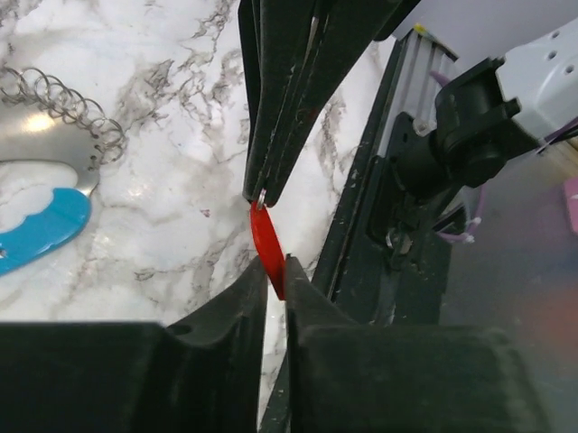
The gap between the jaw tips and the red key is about 1.9 cm.
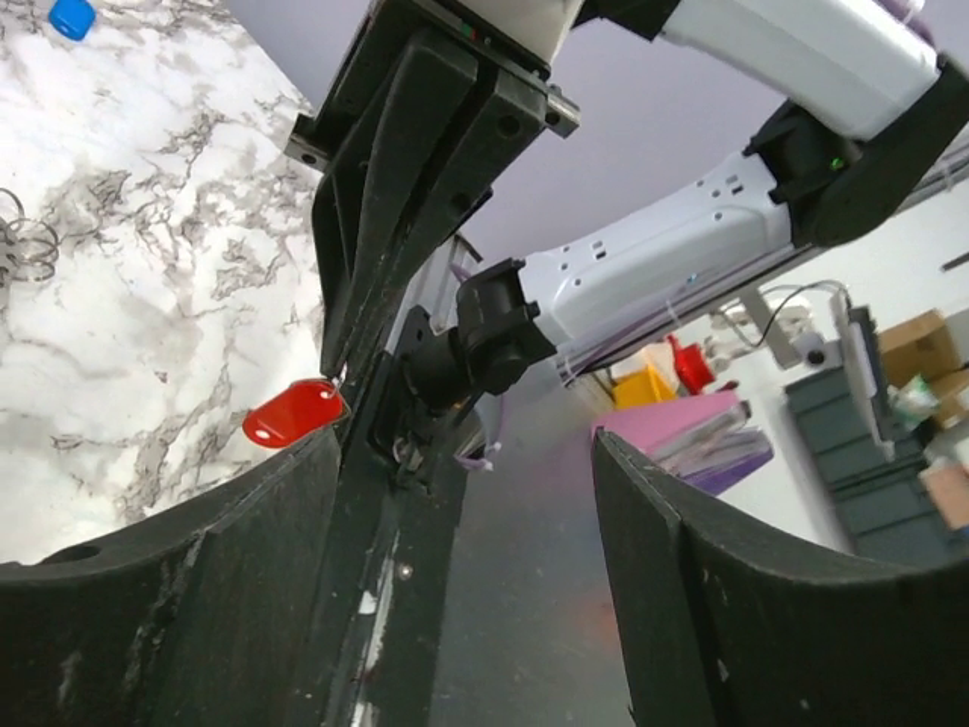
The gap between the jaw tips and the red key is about 11.1 cm.
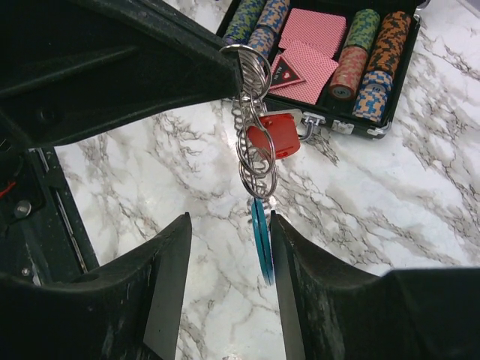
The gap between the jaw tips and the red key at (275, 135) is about 4.8 cm.
